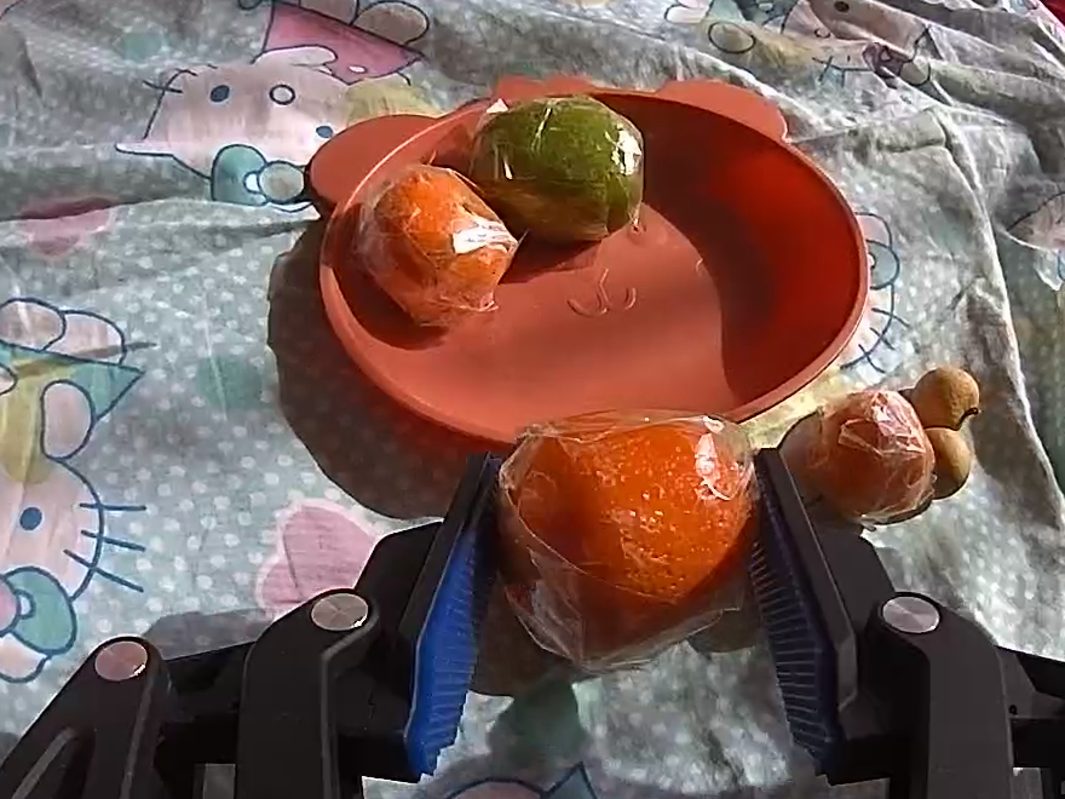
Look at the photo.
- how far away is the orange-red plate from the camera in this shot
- 233 millimetres.
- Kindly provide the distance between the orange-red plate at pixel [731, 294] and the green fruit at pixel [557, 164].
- 68 millimetres.
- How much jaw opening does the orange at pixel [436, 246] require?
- 44 millimetres.
